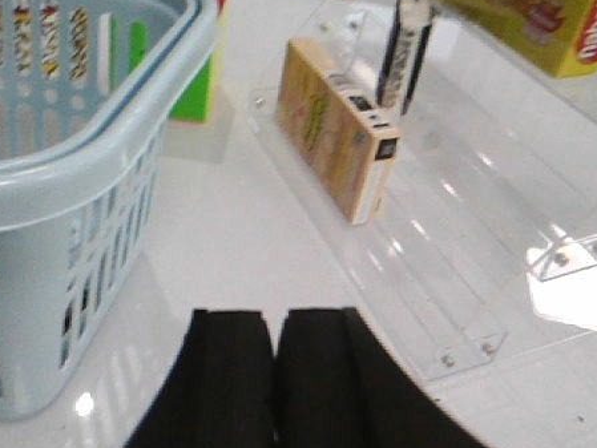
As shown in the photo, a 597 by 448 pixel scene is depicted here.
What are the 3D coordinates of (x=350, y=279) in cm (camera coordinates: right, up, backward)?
(3.7, -4.0, -47.5)

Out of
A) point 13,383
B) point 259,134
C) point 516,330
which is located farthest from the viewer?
point 259,134

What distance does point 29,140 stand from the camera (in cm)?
44.7

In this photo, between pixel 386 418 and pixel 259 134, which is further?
pixel 259 134

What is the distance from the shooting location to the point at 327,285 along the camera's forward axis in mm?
466

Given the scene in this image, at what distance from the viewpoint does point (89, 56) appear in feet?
1.304

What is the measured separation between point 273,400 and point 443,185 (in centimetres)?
50.7

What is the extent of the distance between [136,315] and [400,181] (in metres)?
0.263

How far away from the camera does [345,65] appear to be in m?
0.537

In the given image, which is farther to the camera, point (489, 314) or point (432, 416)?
point (489, 314)

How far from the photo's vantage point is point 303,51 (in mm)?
541

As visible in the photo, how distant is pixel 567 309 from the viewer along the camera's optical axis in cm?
48.8

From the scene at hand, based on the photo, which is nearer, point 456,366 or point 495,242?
point 456,366

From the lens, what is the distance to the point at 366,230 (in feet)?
1.694

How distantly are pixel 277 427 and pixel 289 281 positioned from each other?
0.375 m

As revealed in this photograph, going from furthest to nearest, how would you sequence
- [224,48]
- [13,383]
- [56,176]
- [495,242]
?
1. [224,48]
2. [495,242]
3. [13,383]
4. [56,176]

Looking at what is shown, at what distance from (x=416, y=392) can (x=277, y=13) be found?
0.761 m

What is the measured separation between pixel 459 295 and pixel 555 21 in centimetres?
19.5

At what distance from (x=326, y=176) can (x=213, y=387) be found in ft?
1.451

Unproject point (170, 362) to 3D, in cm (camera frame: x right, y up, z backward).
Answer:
(-7.7, -8.3, -39.7)

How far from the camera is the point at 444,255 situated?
0.508 m

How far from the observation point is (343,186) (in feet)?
1.656

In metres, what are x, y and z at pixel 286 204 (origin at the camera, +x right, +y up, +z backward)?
(-0.010, 0.016, -0.526)
